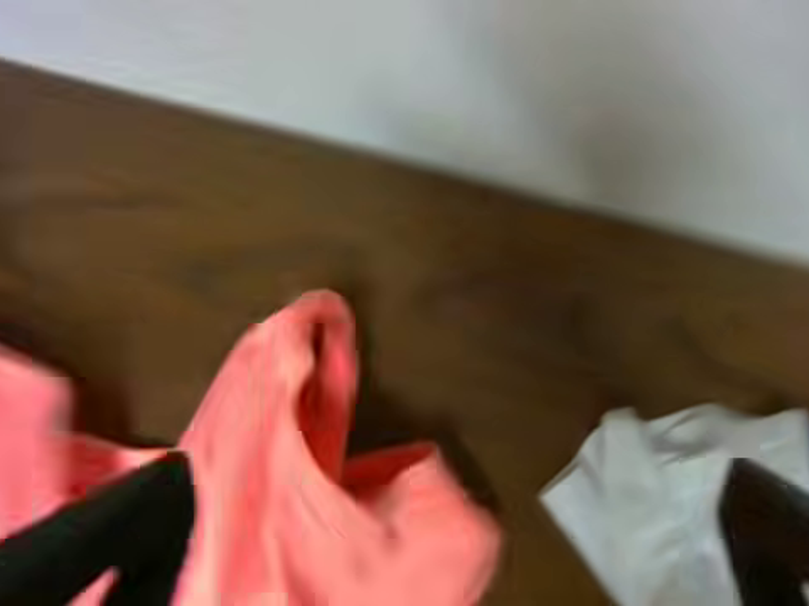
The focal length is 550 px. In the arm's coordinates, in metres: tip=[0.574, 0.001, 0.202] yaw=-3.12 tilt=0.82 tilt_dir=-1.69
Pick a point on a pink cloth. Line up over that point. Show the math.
Pink cloth: pixel (326, 529)
Going straight down, the gripper lands at: (407, 511)
Gap right in the image ≈ -0.036 m
Gap up in the image ≈ -0.008 m
Image right, in the arm's axes = (cos(yaw), sin(yaw)) = (cos(-3.12), sin(-3.12)) = (-1.000, -0.022)
Image up, in the arm's axes = (-sin(yaw), cos(yaw)) = (0.022, -1.000)
Move = gap right × image right + gap up × image up = -0.036 × (-1.000, -0.022) + (-0.008) × (0.022, -1.000) = (0.036, 0.009) m
New position = tip + move = (0.574, 0.001) + (0.036, 0.009) = (0.610, 0.010) m
Distance to move = √(0.036² + 0.009²) = 0.037 m
Lined up before the move (within 0.02 m)? 0.037 ≥ 0.02, so no
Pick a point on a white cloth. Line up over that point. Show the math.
White cloth: pixel (629, 499)
Going straight down, the gripper lands at: (407, 511)
Gap right in the image ≈ 0.118 m
Gap up in the image ≈ 0.006 m
Image right, in the arm's axes = (cos(yaw), sin(yaw)) = (cos(-3.12), sin(-3.12)) = (-1.000, -0.022)
Image up, in the arm's axes = (-sin(yaw), cos(yaw)) = (0.022, -1.000)
Move = gap right × image right + gap up × image up = 0.118 × (-1.000, -0.022) + 0.006 × (0.022, -1.000) = (-0.118, -0.009) m
New position = tip + move = (0.574, 0.001) + (-0.118, -0.009) = (0.456, -0.008) m
Distance to move = √((-0.118)² + (-0.009)²) = 0.118 m
Lined up before the move (within 0.02 m)? 0.118 ≥ 0.02, so no
